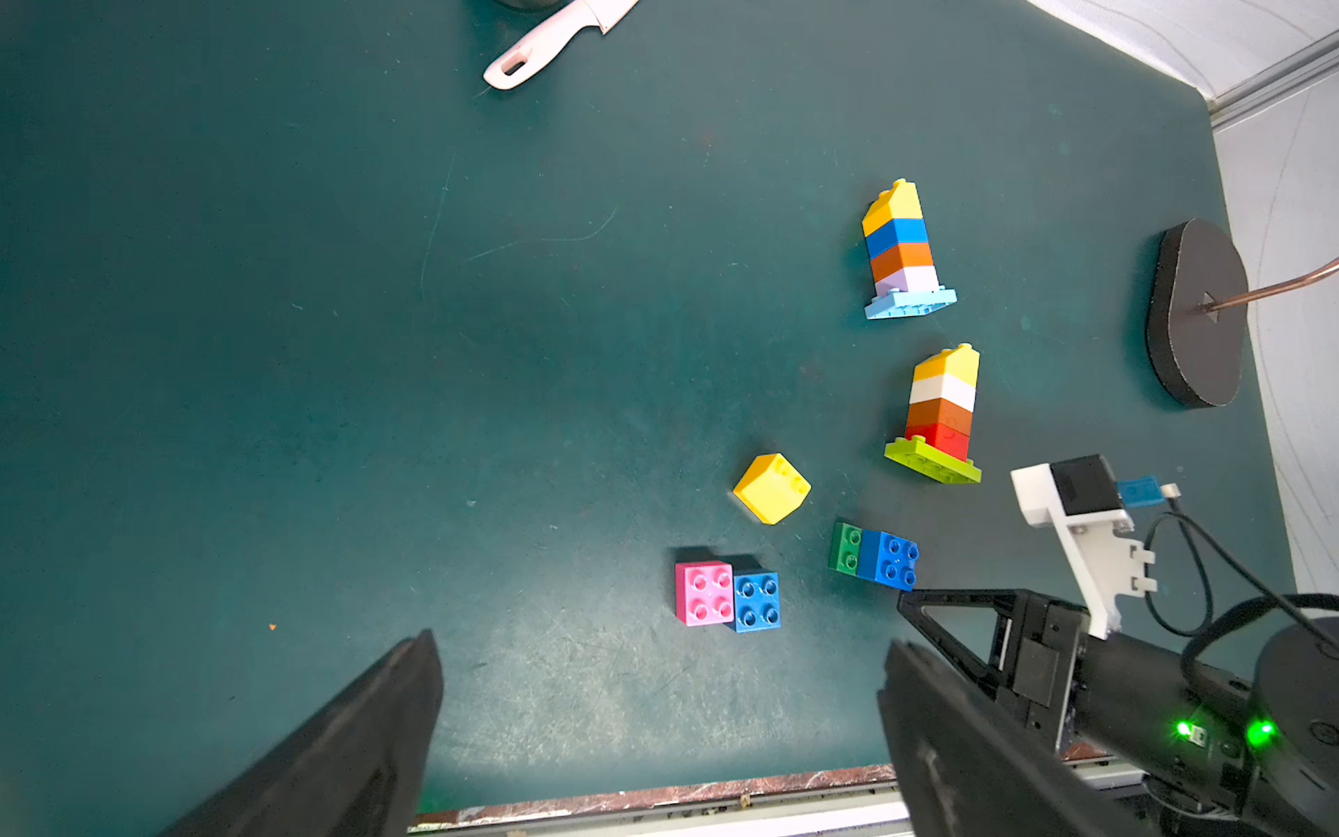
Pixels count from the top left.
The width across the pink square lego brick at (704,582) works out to 4 centimeters.
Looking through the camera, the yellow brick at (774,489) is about 30 centimeters away.
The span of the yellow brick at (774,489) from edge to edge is 4 centimeters.
